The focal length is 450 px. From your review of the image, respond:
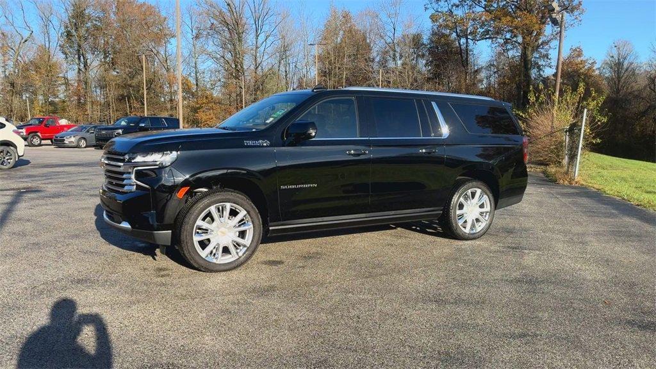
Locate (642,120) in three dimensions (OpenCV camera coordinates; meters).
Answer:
(33.90, -6.88, 48.12)

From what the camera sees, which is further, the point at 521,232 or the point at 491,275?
the point at 521,232

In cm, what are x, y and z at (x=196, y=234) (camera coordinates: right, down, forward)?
(-128, 49, 434)

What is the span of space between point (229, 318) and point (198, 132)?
81.0 inches

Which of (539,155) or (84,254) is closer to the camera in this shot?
(84,254)

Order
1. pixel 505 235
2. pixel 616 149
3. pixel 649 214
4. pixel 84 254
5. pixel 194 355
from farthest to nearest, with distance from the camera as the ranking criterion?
1. pixel 616 149
2. pixel 649 214
3. pixel 505 235
4. pixel 84 254
5. pixel 194 355

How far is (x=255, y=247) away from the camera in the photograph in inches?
181

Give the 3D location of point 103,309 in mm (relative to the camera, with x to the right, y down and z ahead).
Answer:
(-1783, 995, 3543)

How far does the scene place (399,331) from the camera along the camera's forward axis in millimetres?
3309

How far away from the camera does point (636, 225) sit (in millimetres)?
7250

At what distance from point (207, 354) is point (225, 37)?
43556 mm

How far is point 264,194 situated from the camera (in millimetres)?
4574

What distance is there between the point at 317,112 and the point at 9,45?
193 feet

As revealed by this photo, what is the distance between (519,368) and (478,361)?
0.25 meters

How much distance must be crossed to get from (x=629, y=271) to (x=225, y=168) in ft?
14.6

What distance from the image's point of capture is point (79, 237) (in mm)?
5633

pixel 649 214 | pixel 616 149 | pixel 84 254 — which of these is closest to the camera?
pixel 84 254

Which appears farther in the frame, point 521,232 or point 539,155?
point 539,155

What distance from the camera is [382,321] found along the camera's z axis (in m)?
3.47

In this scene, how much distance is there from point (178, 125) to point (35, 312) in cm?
2311

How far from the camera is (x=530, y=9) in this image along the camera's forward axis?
3331cm

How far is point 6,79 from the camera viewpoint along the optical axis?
163 ft

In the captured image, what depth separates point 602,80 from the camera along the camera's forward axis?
167 ft
